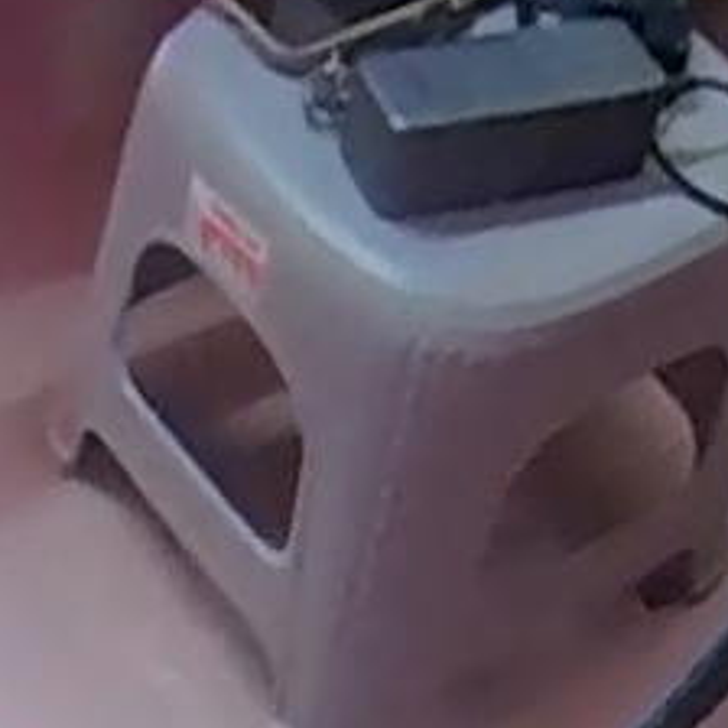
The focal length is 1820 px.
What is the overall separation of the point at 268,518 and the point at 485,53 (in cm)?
42.1

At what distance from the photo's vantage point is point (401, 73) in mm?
777

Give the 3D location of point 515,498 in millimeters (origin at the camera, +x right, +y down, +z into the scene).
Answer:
(69, 62, 847)

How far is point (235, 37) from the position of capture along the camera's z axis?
2.828ft

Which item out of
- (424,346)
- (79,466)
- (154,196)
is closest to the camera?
(424,346)

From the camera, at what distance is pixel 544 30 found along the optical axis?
82.4 centimetres

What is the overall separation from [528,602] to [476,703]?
68mm

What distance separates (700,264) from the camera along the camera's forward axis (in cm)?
82.4

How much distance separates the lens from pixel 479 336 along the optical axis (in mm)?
781

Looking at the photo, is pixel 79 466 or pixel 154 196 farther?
pixel 79 466

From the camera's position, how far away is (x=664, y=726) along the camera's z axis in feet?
0.765

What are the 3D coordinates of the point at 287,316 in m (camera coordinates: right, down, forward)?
(-0.033, -0.020, 0.800)

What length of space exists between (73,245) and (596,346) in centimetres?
88.2

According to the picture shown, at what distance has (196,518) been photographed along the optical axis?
1.075 meters

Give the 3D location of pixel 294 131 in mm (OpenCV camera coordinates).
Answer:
(-32, -104, 831)

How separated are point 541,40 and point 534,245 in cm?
9.1

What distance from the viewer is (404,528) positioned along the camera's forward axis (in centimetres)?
81.6

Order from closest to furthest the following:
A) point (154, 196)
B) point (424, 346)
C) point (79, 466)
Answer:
point (424, 346) → point (154, 196) → point (79, 466)

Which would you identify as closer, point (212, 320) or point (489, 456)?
point (489, 456)

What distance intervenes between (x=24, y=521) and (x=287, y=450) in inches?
6.98

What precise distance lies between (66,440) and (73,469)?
0.060 ft

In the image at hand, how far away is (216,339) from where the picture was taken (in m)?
1.135

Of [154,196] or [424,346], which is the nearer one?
[424,346]
